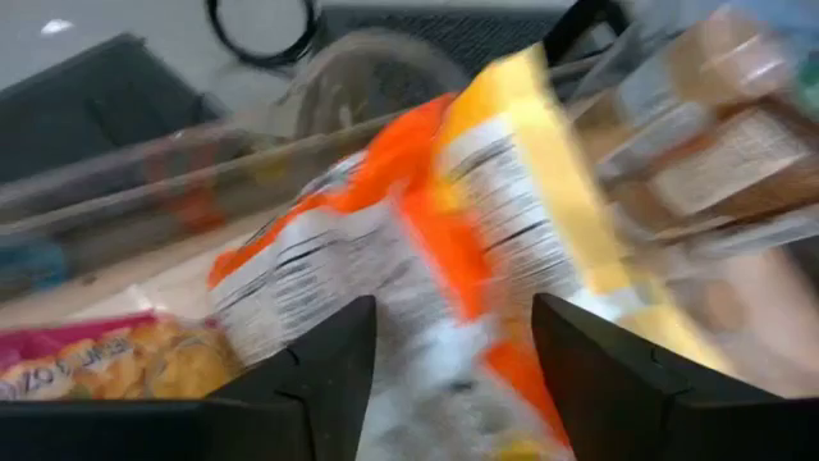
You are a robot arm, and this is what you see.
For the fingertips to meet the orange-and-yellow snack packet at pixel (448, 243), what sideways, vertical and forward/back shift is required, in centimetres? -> 0.1 to the left, 1.7 up, 0.2 forward
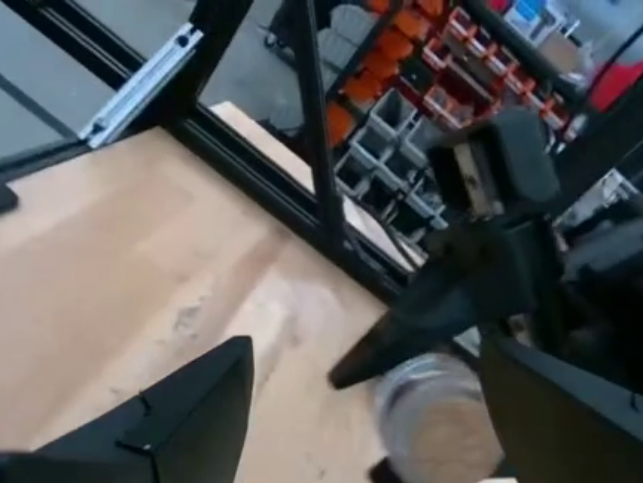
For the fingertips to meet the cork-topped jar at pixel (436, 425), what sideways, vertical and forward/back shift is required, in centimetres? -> 2.6 to the right, 4.2 down, 2.7 forward
